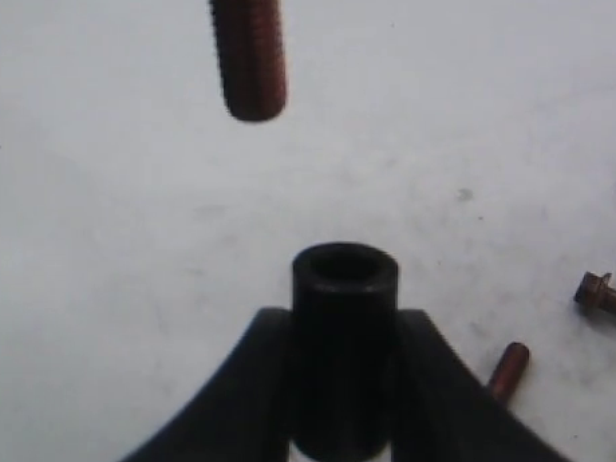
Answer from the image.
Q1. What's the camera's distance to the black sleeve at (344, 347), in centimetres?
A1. approx. 10.7 cm

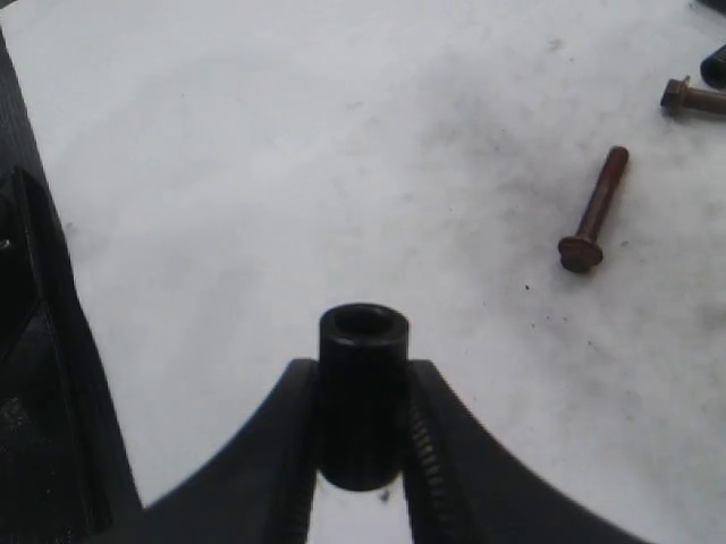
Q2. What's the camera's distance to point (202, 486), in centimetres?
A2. approx. 7.1 cm

